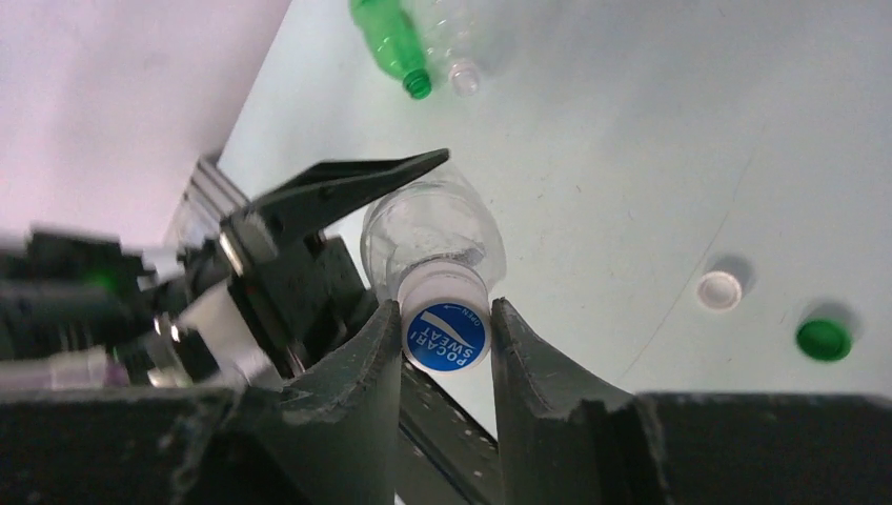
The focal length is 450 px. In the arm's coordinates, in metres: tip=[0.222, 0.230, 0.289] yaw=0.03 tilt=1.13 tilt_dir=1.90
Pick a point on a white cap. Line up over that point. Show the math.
White cap: at (441, 297)
Spot straight below the gripper: (447, 307)
Error right in the image ≈ 0.007 m
Error up in the image ≈ 0.002 m
Image right, in the arm's axes = (cos(yaw), sin(yaw)) = (cos(0.03), sin(0.03)) = (1.000, 0.030)
Image up, in the arm's axes = (-sin(yaw), cos(yaw)) = (-0.030, 1.000)
Move = error right · image right + error up · image up = 0.007 · (1.000, 0.030) + 0.002 · (-0.030, 1.000) = (0.007, 0.002) m
New position = tip + move = (0.222, 0.230) + (0.007, 0.002) = (0.229, 0.232) m
Distance to move = √(0.007² + 0.002²) = 0.007 m
Lined up before moving (within 0.02 m)? 0.007 < 0.02, so yes
